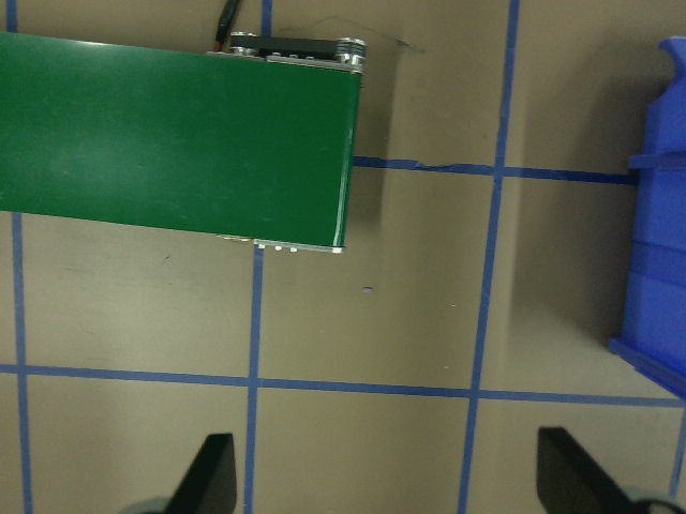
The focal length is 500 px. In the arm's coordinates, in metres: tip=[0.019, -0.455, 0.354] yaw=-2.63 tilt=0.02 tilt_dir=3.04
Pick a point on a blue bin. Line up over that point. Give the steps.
Blue bin: at (651, 343)
Going straight down, the gripper lands at: (353, 277)
Error right in the image ≈ 0.282 m
Error up in the image ≈ -0.060 m
Image right, in the arm's axes = (cos(yaw), sin(yaw)) = (cos(-2.63), sin(-2.63)) = (-0.872, -0.490)
Image up, in the arm's axes = (-sin(yaw), cos(yaw)) = (0.490, -0.872)
Move = error right * image right + error up * image up = 0.282 * (-0.872, -0.490) + (-0.060) * (0.490, -0.872) = (-0.275, -0.086) m
Goal = tip + move = (0.019, -0.455) + (-0.275, -0.086) = (-0.256, -0.541) m
Length of the move = sqrt((-0.275)^2 + (-0.086)^2) = 0.288 m
Lined up before moving (within 0.02 m)? 0.288 >= 0.02, so no
